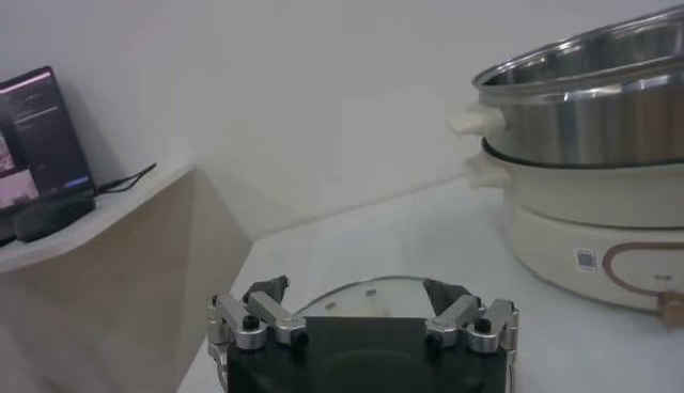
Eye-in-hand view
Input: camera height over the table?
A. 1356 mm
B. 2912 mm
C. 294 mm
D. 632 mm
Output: C. 294 mm
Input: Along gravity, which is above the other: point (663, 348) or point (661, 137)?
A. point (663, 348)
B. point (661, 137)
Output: B. point (661, 137)
